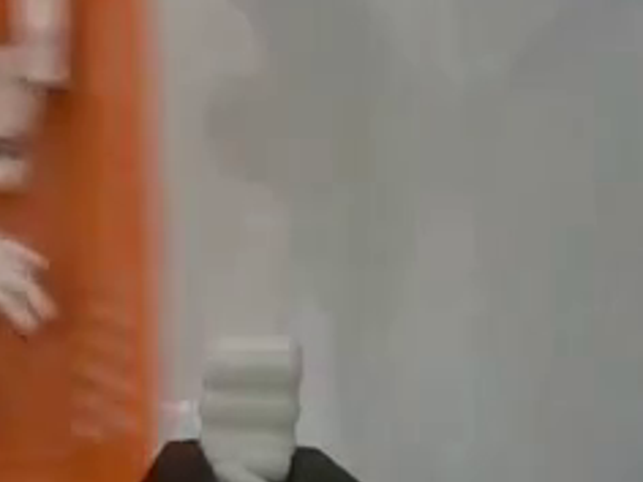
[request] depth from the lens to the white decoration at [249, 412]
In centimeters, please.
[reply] approx. 10.5 centimeters
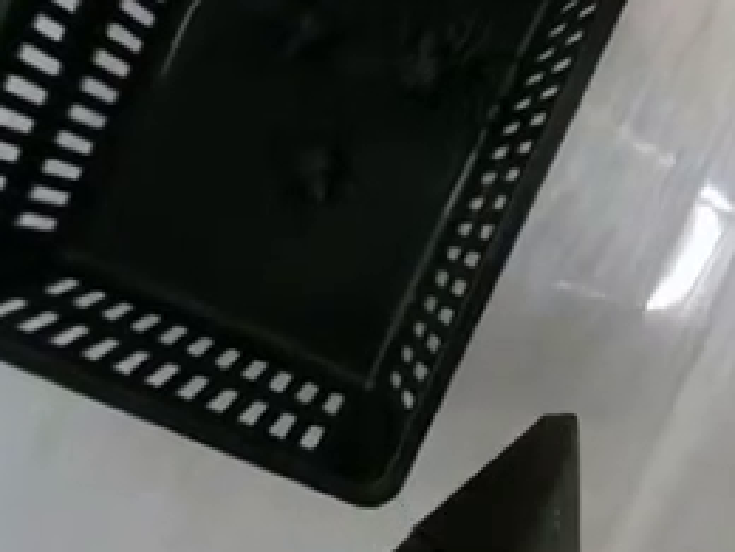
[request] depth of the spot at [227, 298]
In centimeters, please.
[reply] approx. 24.9 centimeters
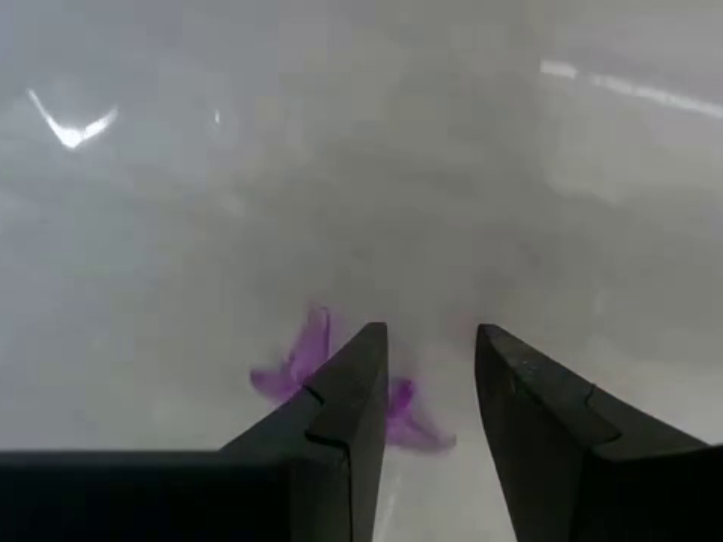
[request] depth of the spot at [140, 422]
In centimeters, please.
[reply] approx. 13.6 centimeters
